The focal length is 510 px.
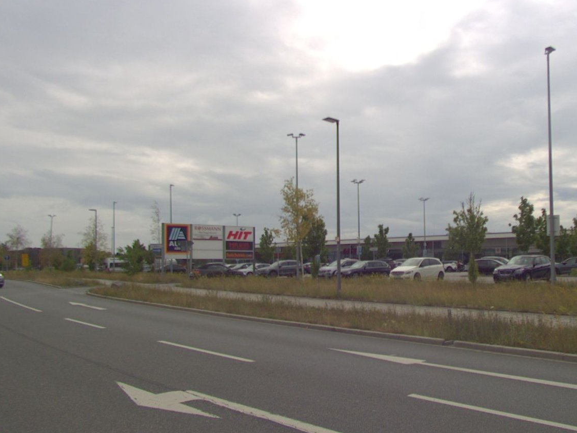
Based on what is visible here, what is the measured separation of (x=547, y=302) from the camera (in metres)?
14.2

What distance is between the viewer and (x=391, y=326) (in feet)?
35.9

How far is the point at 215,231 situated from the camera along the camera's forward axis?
4418cm

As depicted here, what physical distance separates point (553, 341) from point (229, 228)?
37652mm

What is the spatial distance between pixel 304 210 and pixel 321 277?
253 inches

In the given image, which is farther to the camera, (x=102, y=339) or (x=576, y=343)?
(x=102, y=339)

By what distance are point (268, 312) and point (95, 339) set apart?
5.94m

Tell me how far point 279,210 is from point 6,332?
15.9 metres

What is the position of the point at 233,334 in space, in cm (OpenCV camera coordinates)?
(-117, 251, 1126)

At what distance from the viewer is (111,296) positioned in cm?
2467

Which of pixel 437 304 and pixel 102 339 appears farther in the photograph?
pixel 437 304

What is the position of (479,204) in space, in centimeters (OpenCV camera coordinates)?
(931, -59, 2414)

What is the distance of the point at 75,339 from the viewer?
10.5 meters

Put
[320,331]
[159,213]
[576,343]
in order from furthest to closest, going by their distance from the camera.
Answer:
[159,213] → [320,331] → [576,343]

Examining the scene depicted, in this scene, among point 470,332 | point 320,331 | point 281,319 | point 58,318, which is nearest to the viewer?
point 470,332

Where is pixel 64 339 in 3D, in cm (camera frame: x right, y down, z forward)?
(-437, 237, 1063)

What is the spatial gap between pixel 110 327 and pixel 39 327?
1594mm

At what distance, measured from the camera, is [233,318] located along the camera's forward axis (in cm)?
1501

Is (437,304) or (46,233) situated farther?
(46,233)

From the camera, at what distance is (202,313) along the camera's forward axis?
1656 cm

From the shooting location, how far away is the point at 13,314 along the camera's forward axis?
651 inches

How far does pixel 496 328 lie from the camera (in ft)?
31.2

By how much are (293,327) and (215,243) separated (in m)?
31.9
